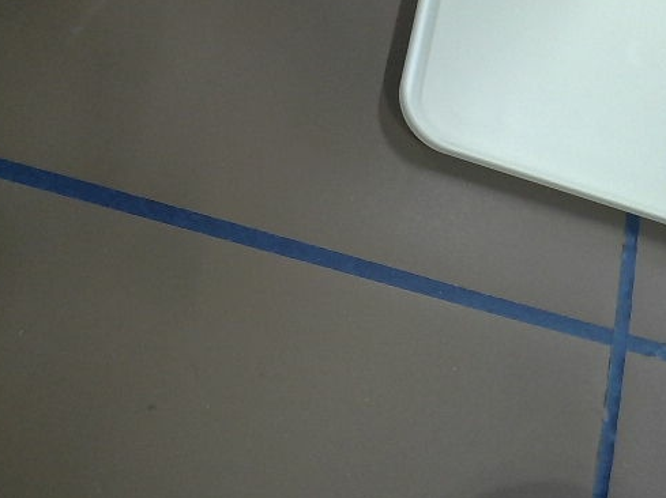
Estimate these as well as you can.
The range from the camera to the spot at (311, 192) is 0.34 m.
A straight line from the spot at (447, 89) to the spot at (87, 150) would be 0.20 m long.
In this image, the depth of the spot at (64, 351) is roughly 0.29 m.
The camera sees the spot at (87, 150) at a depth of 0.31 m.
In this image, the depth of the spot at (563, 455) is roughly 0.35 m.
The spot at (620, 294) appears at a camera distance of 0.38 m.
